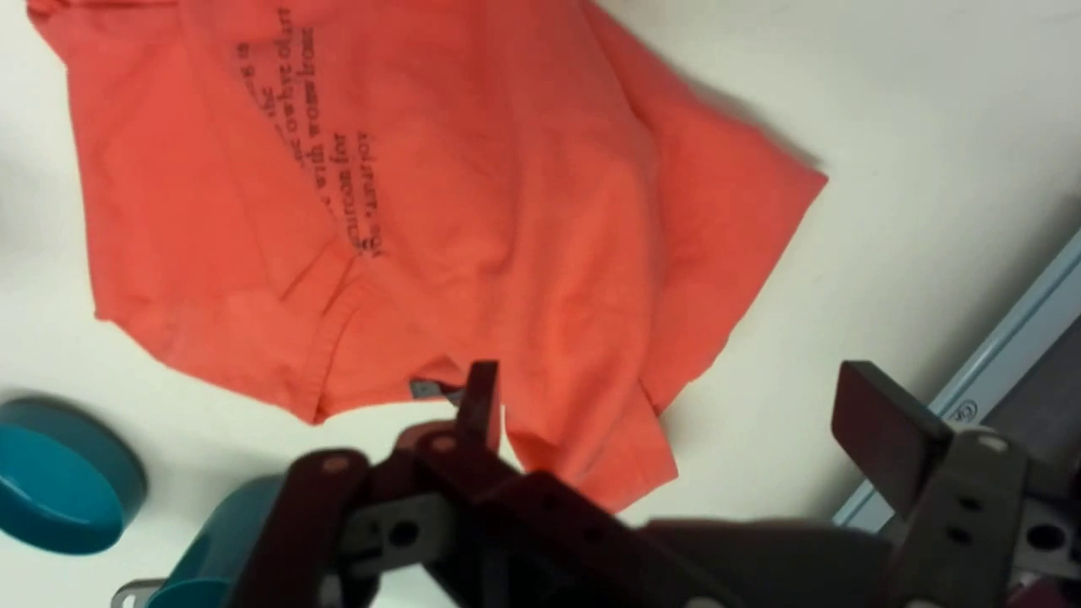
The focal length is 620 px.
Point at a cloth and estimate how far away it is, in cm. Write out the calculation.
Position in the image: (415, 187)
Edge pixels: (70, 104), (752, 299)
Span in pixels = √((752 − 70)² + (299 − 104)²) = 709 px
Real span ≈ 32.3 cm
Depth = focal length × real span / span in pixels = 620 × 32.3 / 709 = 28.2 cm
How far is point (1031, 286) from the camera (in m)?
0.290
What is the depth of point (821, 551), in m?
0.091
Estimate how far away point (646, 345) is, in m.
0.288
